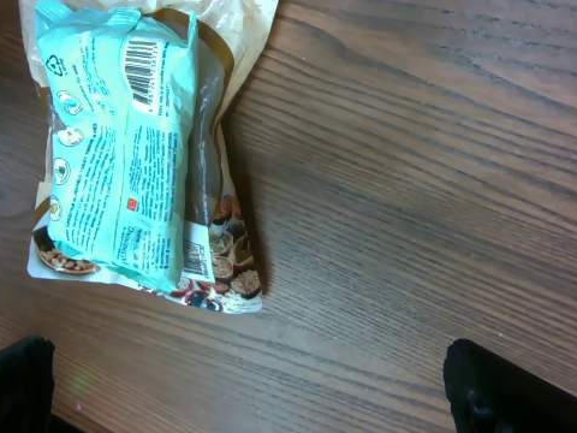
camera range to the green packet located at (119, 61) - 15 centimeters
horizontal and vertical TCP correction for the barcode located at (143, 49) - Left by 4 centimeters; up by 7 centimeters
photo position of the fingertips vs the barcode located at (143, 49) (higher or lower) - Lower
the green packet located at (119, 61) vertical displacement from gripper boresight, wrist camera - Up by 6 centimeters
